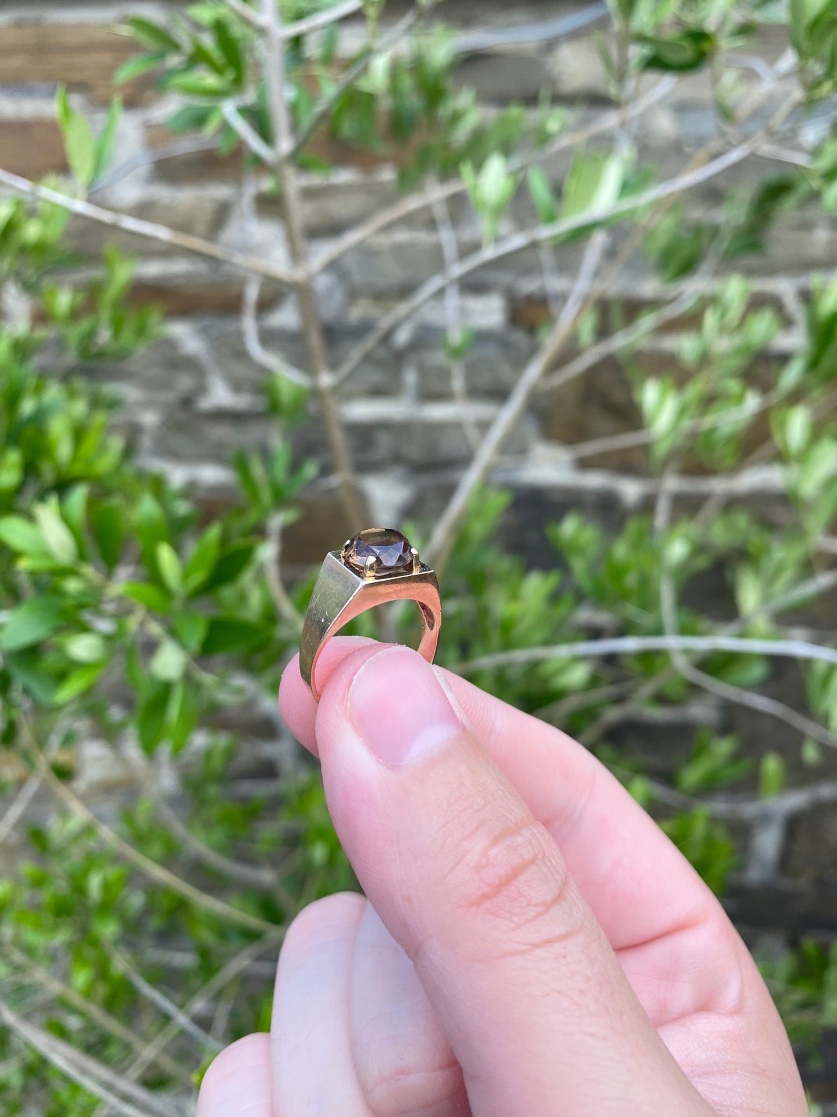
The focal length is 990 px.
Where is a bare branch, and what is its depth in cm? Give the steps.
Location: (550, 233)
Edges: (336, 374), (795, 103)
Apparent size = sqrt((795 - 336)^2 + (374 - 103)^2) = 533 px
Actual size: about 19.3 cm
Depth = focal length * actual size / apparent size = 990 * 19.3 / 533 = 35.8 cm
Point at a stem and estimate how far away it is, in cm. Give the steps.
Location: (512, 409)
Edges: (428, 560), (603, 235)
Apparent size = sqrt((603 - 428)^2 + (560 - 235)^2) = 369 px
Actual size: about 16.3 cm
Depth = focal length * actual size / apparent size = 990 * 16.3 / 369 = 43.7 cm
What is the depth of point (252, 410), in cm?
60.8
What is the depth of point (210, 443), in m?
0.618
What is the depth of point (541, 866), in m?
0.236
